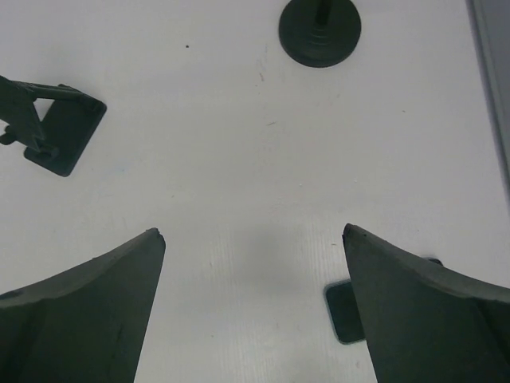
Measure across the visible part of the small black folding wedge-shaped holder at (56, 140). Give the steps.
Real size ≈ 7.9 cm
Opposite edges: (26, 146), (56, 86)
Size in pixels = √((56 - 26)² + (146 - 86)²) = 67 px
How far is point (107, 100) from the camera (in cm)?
42.6
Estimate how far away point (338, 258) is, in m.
0.38
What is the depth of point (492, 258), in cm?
37.0
